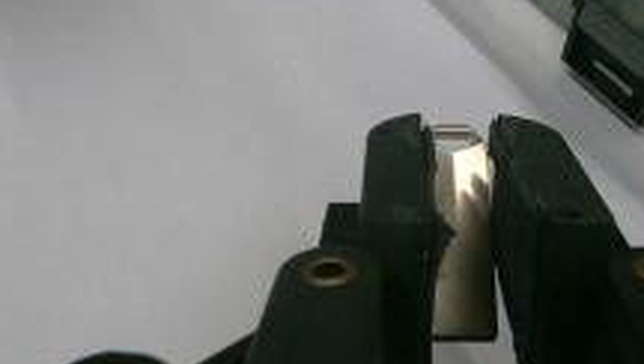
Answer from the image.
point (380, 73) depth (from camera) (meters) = 0.163
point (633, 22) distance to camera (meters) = 0.125
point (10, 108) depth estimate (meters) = 0.174
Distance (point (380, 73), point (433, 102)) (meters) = 0.017
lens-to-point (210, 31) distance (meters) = 0.179
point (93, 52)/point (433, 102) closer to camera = point (433, 102)
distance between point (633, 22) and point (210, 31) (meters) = 0.109
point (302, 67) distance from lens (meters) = 0.168
